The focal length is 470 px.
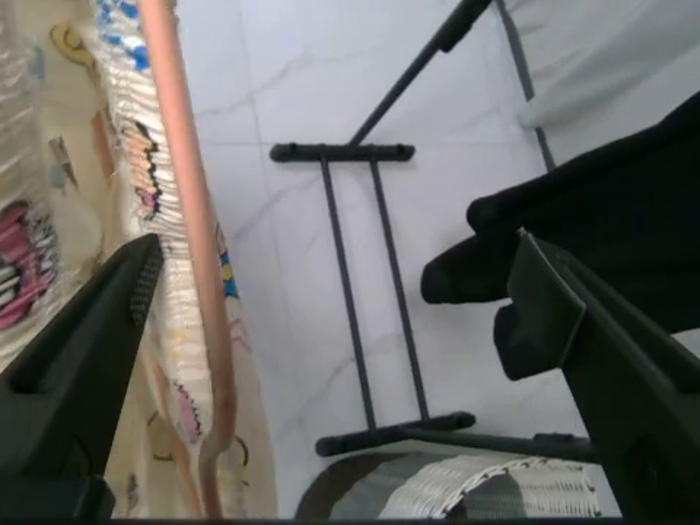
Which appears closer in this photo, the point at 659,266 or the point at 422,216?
the point at 659,266

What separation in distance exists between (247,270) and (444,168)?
26.23 inches

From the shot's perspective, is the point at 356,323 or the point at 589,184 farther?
the point at 356,323

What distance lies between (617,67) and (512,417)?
3.204ft

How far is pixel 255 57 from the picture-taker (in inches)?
49.73

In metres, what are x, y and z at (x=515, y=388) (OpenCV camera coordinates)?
(0.434, 0.334, 1.296)

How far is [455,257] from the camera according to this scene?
0.825 meters

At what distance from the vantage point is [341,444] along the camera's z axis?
106.5 centimetres

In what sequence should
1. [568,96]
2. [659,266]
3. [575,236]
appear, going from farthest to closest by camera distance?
[568,96] > [575,236] > [659,266]

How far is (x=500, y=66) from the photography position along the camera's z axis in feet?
5.245

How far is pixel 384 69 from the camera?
1416 millimetres

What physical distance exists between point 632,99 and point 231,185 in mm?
1089

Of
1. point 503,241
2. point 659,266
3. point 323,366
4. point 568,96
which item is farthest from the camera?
point 568,96

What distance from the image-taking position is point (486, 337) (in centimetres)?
129.9

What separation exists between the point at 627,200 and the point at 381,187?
2.590ft

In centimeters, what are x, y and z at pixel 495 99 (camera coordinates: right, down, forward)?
(45.8, -51.9, 155.1)

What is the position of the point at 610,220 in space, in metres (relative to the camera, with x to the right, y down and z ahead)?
(0.286, -0.046, 0.550)

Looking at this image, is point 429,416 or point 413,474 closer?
point 413,474

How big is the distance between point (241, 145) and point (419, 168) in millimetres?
512

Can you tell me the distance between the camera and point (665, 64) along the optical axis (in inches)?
49.31

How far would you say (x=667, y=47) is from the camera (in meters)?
1.235

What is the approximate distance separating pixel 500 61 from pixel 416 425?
3.919 ft

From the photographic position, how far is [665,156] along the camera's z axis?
55.6cm
